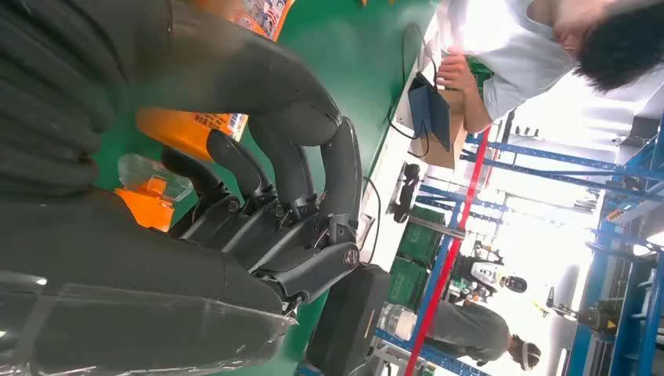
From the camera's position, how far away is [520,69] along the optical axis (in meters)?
1.005

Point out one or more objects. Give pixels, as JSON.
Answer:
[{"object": "clear cap", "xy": [152, 175]}]

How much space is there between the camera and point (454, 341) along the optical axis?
8.236 ft

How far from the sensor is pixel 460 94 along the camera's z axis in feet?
3.604

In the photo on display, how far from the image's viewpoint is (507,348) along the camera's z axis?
2.460 metres

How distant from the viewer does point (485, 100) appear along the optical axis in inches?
44.29
